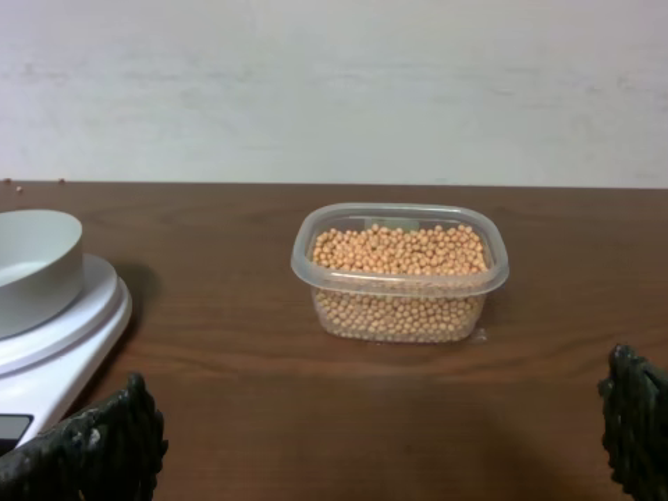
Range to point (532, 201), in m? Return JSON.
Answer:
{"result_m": 0.567}
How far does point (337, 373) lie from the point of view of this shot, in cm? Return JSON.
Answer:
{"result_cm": 33.0}
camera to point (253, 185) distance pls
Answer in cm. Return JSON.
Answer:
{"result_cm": 62.7}
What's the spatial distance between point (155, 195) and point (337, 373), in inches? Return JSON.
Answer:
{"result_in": 15.7}
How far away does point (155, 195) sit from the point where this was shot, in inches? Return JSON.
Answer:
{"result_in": 23.9}
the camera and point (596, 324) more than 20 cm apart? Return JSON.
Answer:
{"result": true}
